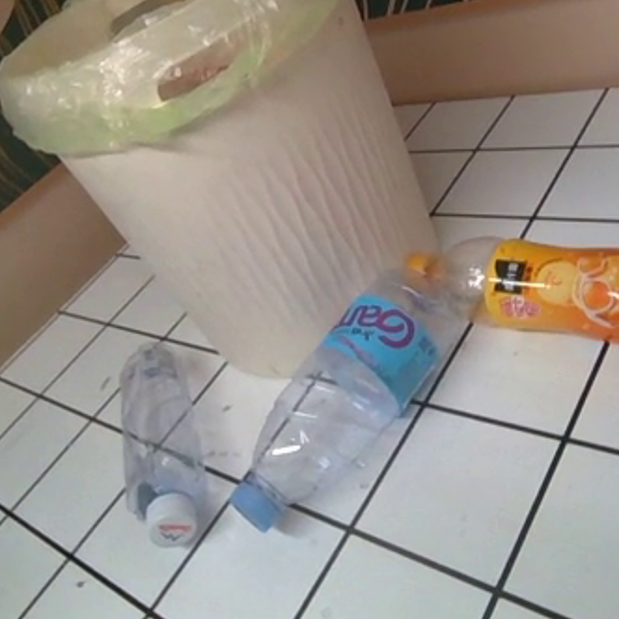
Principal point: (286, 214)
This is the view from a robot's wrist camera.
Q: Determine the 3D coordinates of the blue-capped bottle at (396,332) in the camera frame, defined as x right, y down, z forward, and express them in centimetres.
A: (7.1, 7.7, 47.9)
